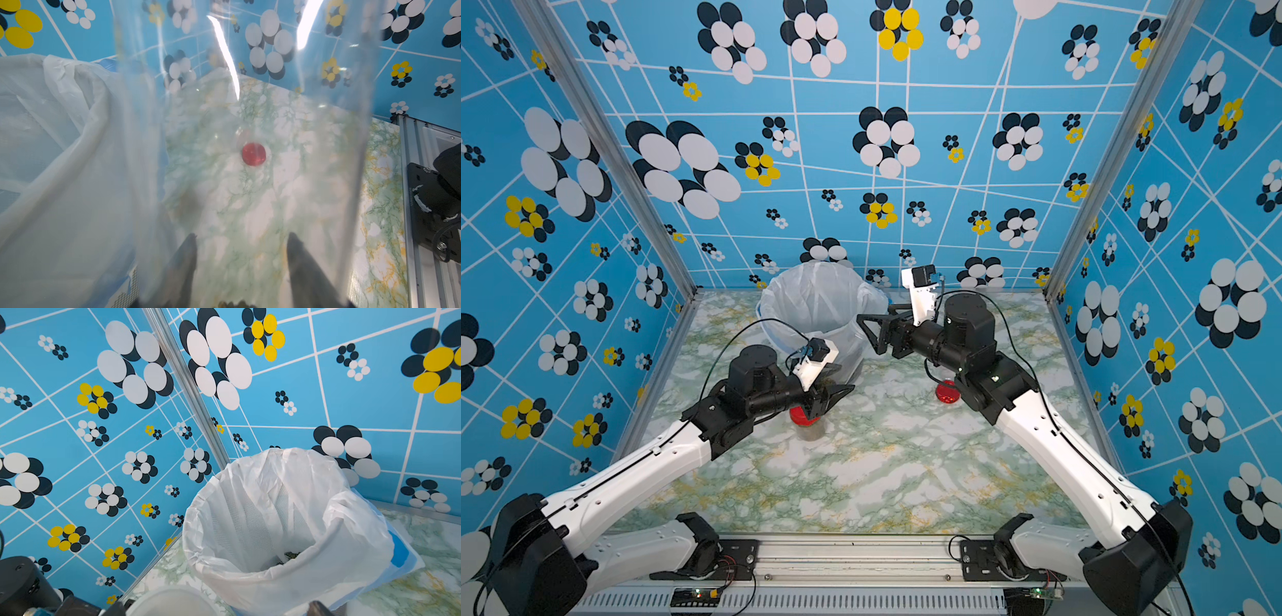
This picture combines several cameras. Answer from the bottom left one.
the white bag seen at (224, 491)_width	19.2 cm
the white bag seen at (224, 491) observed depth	39.9 cm
